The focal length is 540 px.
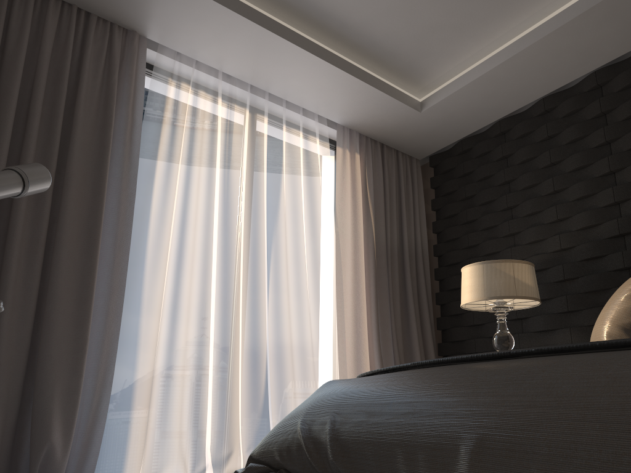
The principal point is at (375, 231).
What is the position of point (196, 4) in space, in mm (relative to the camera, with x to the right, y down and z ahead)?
(-938, -1198, 2858)

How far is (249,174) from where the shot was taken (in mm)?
3531

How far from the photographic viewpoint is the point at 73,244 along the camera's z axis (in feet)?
8.29

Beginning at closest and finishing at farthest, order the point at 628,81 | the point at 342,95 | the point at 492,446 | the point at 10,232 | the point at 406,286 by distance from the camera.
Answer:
the point at 492,446 < the point at 10,232 < the point at 628,81 < the point at 342,95 < the point at 406,286

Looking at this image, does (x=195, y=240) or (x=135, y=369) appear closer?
(x=135, y=369)

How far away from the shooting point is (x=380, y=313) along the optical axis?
399 centimetres

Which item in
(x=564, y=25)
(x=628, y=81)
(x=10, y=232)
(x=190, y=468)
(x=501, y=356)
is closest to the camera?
(x=501, y=356)

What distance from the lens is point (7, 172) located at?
1.95 meters

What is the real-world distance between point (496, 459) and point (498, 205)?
10.4ft

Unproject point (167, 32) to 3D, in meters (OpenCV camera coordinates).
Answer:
(-1.18, -1.13, 3.08)

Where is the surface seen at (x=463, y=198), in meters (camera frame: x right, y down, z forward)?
(0.70, -0.26, 4.28)

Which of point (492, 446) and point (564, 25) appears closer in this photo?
point (492, 446)

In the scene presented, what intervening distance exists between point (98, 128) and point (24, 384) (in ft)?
4.19

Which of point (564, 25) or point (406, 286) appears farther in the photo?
point (406, 286)

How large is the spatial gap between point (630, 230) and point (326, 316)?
198 cm

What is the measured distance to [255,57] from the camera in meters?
3.32

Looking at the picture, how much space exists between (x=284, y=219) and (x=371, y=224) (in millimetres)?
759

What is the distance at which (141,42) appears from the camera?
3.12 metres

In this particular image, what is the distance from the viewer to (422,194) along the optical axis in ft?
15.4

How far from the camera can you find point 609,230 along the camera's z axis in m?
3.23

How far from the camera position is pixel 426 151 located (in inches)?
183

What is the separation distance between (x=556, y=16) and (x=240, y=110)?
79.1 inches

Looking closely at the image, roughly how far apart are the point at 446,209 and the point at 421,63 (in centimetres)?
123
